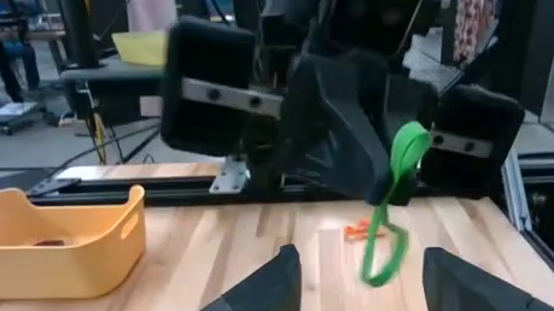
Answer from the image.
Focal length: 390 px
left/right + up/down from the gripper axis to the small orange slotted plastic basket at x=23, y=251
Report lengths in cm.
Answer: Left 31.0 centimeters and down 12.6 centimeters
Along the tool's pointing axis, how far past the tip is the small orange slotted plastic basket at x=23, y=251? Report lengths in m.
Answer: Approx. 0.240 meters
